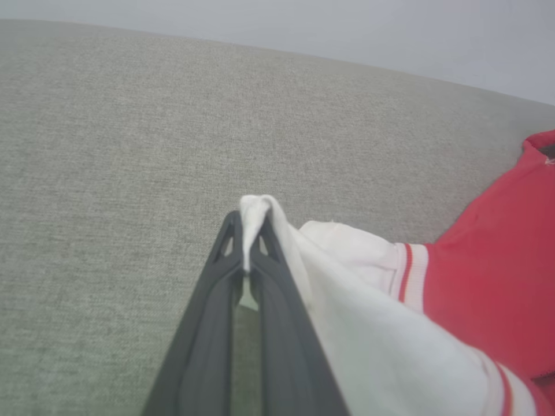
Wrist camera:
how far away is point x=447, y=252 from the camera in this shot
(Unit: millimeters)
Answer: The depth is 176 mm.
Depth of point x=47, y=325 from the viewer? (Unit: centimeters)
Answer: Looks like 11.0 cm.
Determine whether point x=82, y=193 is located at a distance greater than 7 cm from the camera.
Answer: yep
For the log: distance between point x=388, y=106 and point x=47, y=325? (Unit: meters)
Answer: 0.309 m
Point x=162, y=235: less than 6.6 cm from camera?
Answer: nope
